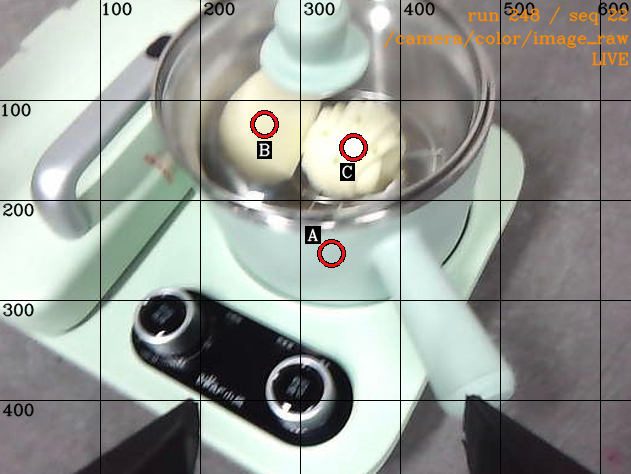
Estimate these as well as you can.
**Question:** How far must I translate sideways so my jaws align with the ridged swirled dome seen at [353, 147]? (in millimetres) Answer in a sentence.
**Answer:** I need to move sideways to line up with the ridged swirled dome seen at [353, 147], and the move is 12 millimeters to the right.

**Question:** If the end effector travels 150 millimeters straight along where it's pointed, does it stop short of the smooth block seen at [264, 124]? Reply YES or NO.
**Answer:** YES.

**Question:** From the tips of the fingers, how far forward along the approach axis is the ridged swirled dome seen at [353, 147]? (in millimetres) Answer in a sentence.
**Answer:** Along the tool axis, the ridged swirled dome seen at [353, 147] sits beyond the tool tip by 182 millimeters.

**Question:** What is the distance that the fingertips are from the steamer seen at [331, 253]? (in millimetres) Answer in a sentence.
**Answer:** The Euclidean distance from the gripper fingertips to the steamer seen at [331, 253] is 137 millimeters.

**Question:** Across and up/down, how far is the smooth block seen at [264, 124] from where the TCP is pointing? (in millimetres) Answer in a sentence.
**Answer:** The alignment correction needed for the smooth block seen at [264, 124] in the gripper frame is 34 millimeters to the left and 45 millimeters up.

